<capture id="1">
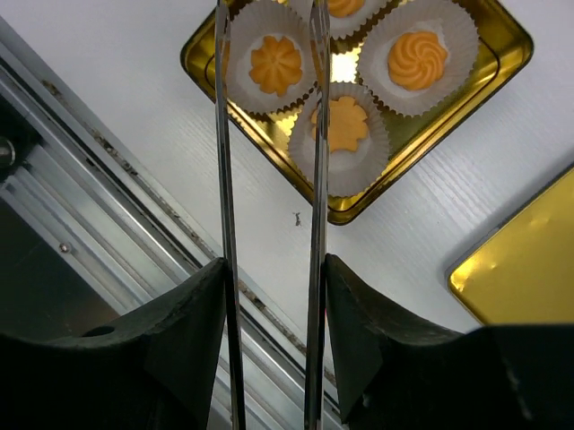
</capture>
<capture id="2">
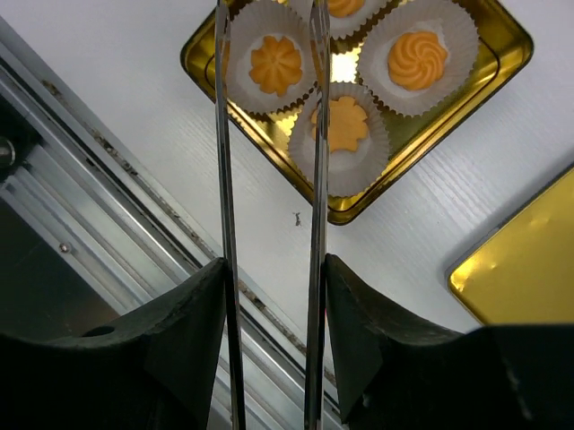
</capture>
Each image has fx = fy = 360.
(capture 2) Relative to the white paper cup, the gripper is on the left.
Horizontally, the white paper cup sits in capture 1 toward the right.
